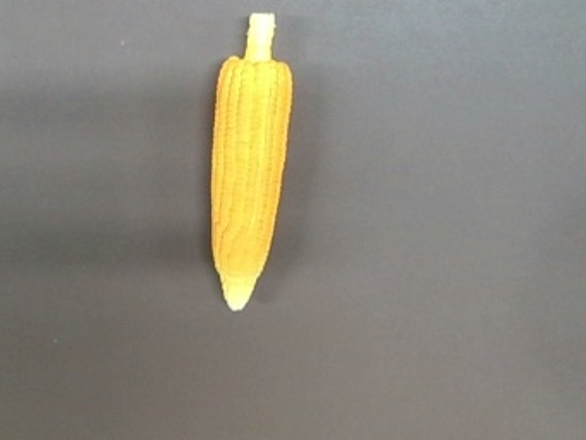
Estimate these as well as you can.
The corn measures 5.0 centimetres across.
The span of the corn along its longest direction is 21.1 centimetres.
